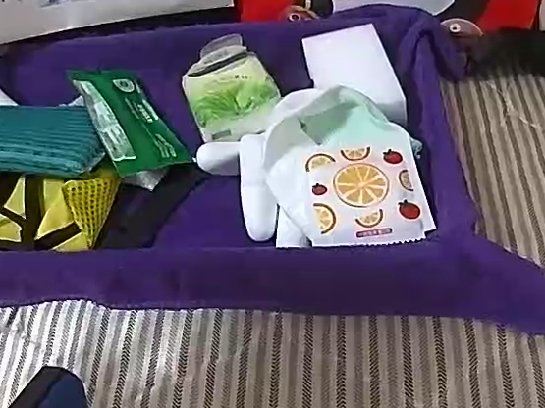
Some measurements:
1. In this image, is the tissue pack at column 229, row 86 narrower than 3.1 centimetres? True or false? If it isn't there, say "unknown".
False
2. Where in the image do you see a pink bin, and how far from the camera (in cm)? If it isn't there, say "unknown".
unknown
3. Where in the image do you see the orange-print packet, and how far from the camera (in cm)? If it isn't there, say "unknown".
column 366, row 196, 31.0 centimetres
